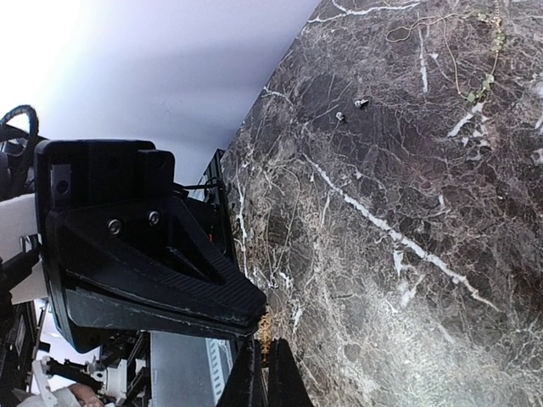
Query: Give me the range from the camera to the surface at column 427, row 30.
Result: roughly 0.225 m
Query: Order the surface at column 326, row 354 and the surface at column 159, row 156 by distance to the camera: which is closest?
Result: the surface at column 159, row 156
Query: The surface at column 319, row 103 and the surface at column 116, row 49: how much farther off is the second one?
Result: roughly 0.113 m
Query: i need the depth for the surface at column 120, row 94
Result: roughly 0.538 m
